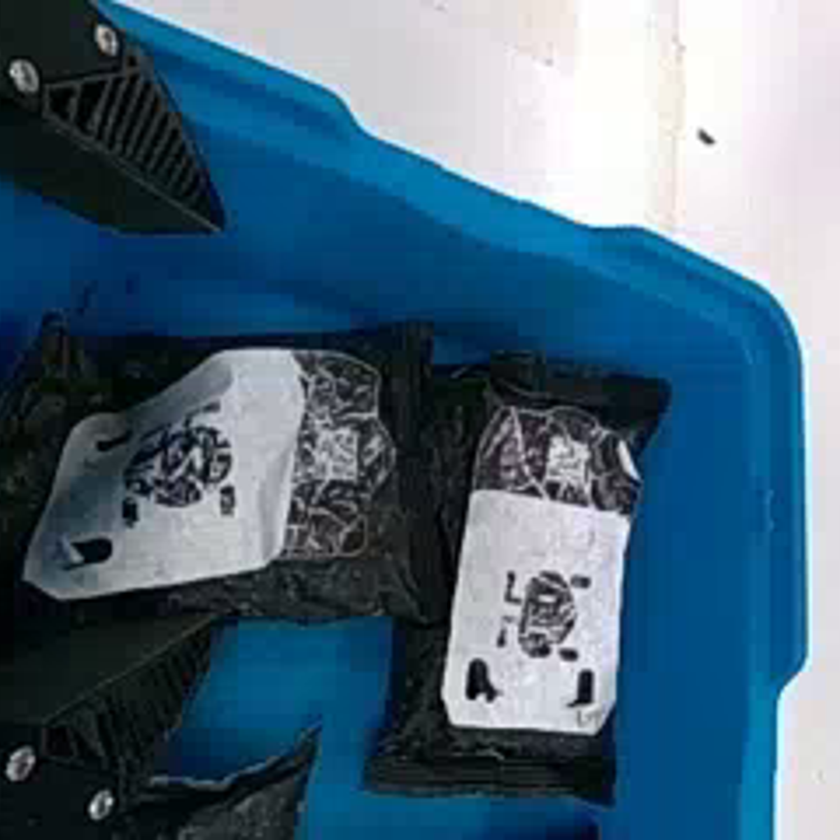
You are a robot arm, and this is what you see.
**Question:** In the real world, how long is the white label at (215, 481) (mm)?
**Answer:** approximately 81 millimeters

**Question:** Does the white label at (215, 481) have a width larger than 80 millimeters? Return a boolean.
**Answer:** false

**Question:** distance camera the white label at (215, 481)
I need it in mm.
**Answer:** approximately 178 millimeters

